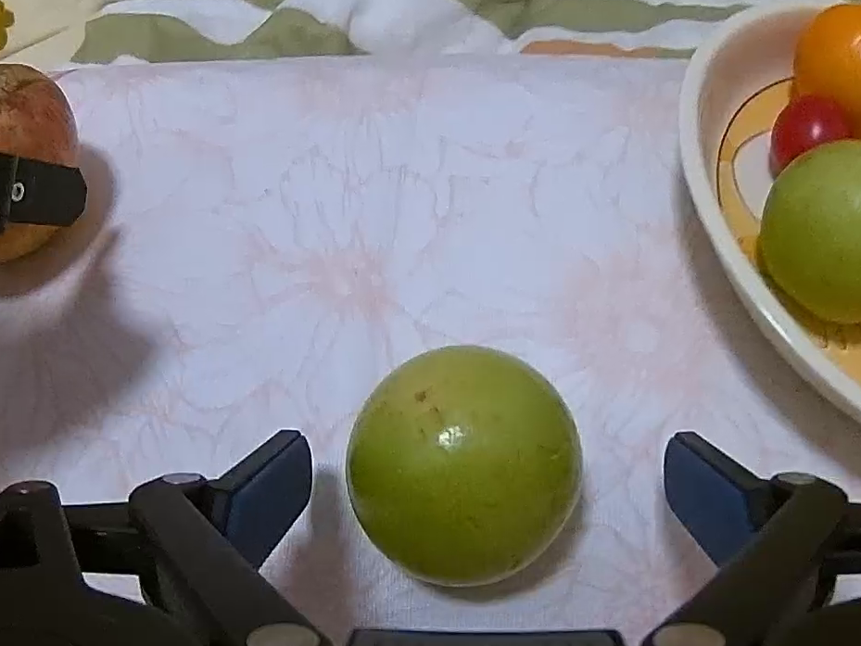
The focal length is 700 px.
gripper opening for the green apple located at (465, 450) (centimetres)	4.9
farther one between the green apple located at (465, 450) and the cream oval bowl located at (749, 53)	cream oval bowl
